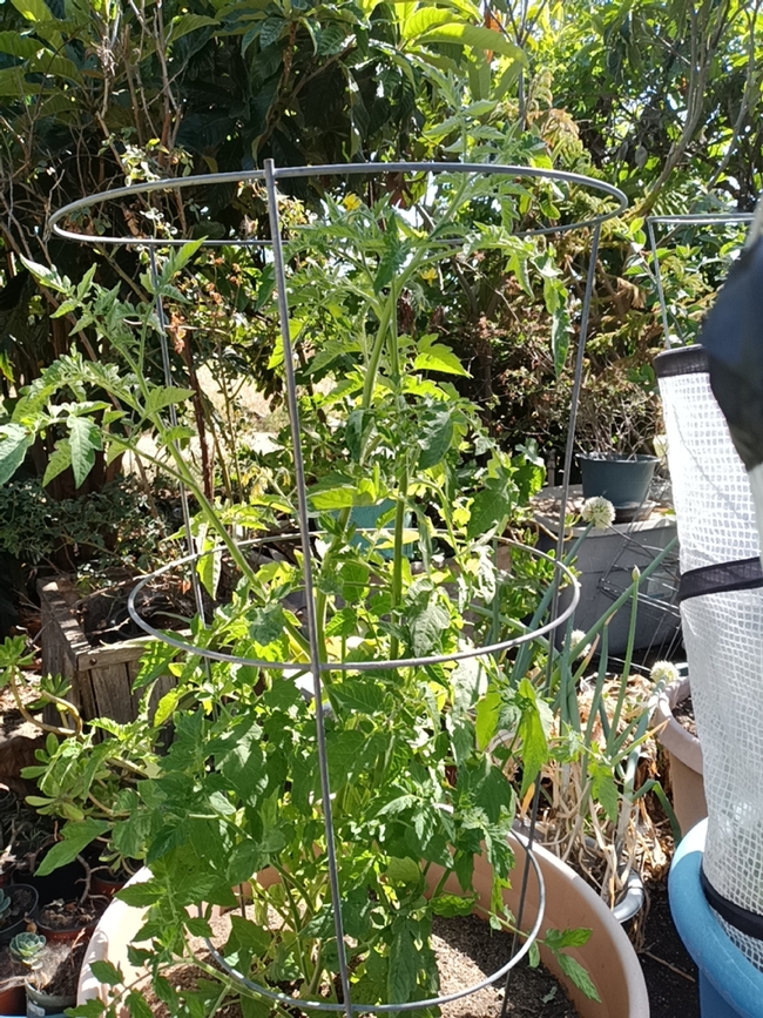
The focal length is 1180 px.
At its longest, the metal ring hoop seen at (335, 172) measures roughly thirty-eight centimetres.
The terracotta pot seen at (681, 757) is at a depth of one hundred thirty-two centimetres.
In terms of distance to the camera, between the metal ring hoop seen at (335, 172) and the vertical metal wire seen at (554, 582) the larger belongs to the vertical metal wire.
